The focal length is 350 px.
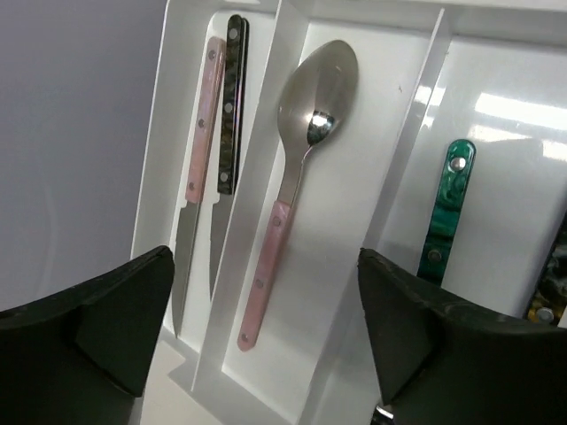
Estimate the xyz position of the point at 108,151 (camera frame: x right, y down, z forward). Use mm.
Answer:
(-125, -48, 258)

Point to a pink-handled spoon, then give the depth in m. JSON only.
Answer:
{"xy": [296, 177], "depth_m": 0.212}

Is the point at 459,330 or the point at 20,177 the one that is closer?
the point at 459,330

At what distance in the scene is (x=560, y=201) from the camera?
0.150 meters

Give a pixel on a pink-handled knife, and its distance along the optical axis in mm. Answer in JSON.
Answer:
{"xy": [199, 177], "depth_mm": 256}

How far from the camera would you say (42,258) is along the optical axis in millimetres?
249

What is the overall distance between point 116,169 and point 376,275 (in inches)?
8.80

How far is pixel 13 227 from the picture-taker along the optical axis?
22.5 cm

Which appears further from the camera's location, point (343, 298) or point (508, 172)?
point (343, 298)

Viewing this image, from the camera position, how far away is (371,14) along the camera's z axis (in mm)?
175

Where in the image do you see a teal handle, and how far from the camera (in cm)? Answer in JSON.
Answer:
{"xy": [447, 212], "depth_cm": 16.8}

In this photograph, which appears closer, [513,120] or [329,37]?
[513,120]

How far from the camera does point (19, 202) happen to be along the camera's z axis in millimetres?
222

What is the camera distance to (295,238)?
0.729ft

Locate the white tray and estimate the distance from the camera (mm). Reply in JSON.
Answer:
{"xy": [404, 168], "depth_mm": 181}

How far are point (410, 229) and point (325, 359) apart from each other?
9.9 centimetres

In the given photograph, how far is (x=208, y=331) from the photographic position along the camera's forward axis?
0.247 metres

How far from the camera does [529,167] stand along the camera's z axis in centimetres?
15.4

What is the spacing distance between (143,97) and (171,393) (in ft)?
0.851

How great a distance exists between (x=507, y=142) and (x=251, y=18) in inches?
6.50

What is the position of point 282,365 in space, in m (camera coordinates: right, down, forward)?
(0.004, 0.104, 0.241)
